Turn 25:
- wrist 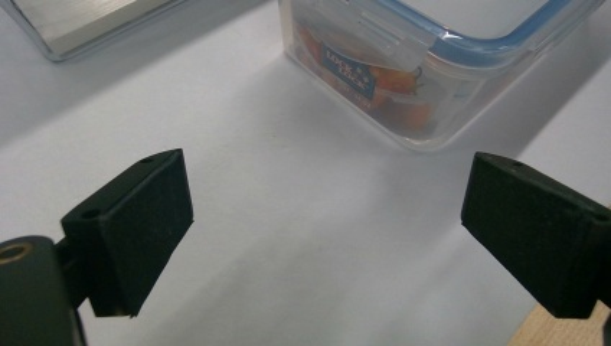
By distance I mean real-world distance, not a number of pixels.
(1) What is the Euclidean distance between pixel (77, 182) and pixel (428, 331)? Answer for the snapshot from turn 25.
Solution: 16.9 centimeters
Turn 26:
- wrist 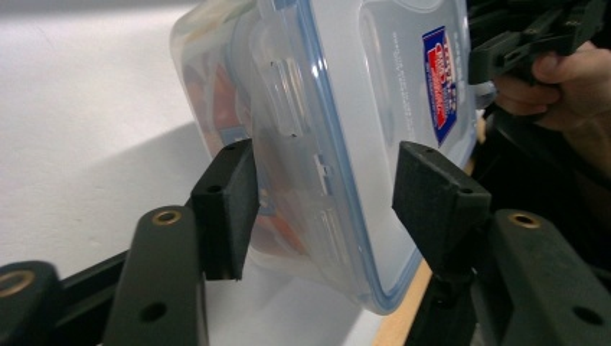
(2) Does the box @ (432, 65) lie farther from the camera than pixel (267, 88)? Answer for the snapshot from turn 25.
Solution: No
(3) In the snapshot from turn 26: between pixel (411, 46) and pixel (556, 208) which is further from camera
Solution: Pixel (556, 208)
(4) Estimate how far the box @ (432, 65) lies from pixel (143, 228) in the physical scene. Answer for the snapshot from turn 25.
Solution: 10.4 centimeters
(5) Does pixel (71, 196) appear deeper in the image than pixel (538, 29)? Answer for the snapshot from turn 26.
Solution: No
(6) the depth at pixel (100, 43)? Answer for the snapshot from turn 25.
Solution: 19.9 centimeters
